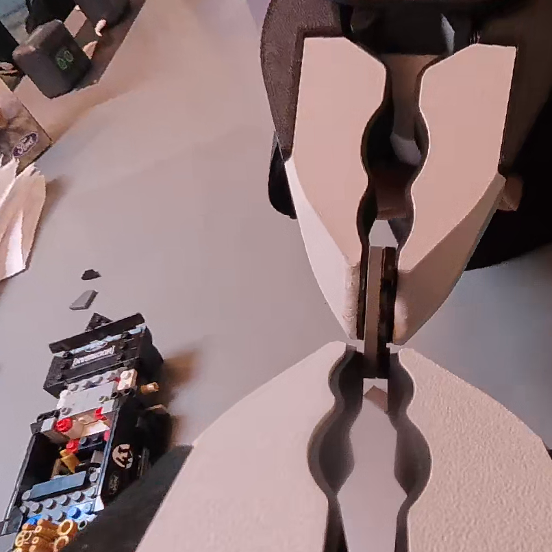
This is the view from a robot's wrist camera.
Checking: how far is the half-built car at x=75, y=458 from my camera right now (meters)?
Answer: 0.287 meters.
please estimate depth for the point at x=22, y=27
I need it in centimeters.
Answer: 451.5 centimeters.
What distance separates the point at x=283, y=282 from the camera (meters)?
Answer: 0.346 meters.
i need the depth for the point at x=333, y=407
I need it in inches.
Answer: 4.0 inches.
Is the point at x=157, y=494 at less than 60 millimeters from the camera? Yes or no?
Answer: No.
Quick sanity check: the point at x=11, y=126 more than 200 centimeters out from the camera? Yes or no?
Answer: No.
